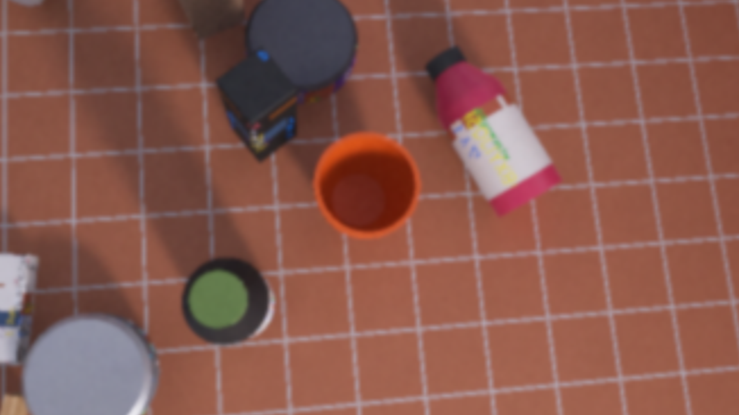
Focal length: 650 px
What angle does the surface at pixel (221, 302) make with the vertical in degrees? 90 degrees
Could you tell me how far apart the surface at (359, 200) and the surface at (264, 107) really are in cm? 13.1 cm
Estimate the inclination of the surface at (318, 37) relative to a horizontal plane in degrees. 0 degrees
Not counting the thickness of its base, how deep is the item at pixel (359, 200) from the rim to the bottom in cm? 6.2 cm
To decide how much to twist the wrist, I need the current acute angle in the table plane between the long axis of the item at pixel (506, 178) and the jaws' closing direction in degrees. 60 degrees
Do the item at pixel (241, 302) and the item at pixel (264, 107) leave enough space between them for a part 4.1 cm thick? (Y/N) Y
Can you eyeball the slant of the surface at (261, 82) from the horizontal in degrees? 0 degrees
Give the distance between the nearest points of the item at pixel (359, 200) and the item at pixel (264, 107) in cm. 3.4 cm
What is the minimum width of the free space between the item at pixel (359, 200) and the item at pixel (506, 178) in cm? 4.8 cm
